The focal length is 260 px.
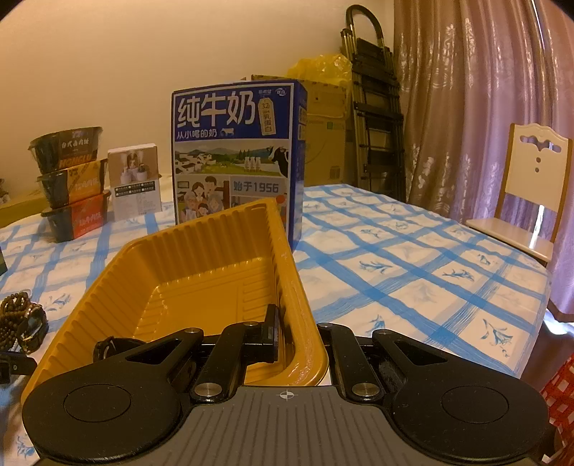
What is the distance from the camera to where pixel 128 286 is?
9.76 inches

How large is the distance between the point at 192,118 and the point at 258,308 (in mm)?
343

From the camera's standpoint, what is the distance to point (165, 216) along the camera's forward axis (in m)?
0.611

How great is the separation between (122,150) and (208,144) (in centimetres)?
31.4

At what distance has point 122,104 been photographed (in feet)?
2.950

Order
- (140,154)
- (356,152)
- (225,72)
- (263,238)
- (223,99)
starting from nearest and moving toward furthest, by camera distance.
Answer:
(263,238) → (223,99) → (140,154) → (225,72) → (356,152)

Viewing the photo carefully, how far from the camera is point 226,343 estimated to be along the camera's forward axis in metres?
0.079

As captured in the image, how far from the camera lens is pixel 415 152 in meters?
1.559

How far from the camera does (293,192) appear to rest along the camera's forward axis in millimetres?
405

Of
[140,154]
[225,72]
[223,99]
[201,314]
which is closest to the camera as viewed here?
[201,314]

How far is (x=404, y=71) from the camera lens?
1.437 m

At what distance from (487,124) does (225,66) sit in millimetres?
1422

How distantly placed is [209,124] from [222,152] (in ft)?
0.174

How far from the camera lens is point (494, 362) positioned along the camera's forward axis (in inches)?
7.79

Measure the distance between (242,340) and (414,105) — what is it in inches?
73.79

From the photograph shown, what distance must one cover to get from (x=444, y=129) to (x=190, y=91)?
153.0 centimetres

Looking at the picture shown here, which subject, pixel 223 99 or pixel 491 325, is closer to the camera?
pixel 491 325

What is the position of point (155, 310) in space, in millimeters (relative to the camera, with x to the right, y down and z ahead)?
(-137, 66, 253)

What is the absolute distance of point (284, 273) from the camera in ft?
0.455

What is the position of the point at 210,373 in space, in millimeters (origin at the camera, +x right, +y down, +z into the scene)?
(-20, 33, 63)

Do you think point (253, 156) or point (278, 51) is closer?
point (253, 156)

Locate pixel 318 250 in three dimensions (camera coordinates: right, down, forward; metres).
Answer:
(0.055, 0.003, 0.458)

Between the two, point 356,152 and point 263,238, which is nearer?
point 263,238
